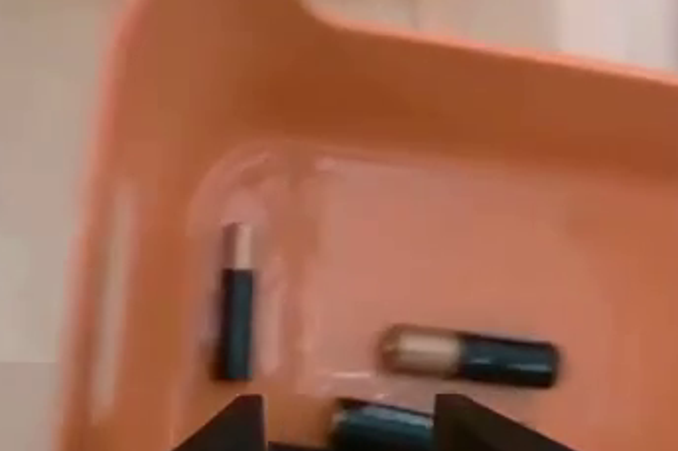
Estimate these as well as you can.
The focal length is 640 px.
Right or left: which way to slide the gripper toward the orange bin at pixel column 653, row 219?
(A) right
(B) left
A

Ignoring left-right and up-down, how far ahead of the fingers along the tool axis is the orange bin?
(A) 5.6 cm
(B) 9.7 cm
B

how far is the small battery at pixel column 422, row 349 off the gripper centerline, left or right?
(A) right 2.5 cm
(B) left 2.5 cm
A

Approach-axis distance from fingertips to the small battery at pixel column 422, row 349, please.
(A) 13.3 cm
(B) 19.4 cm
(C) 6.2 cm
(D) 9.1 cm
C

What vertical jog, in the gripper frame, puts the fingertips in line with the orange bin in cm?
up 1.3 cm

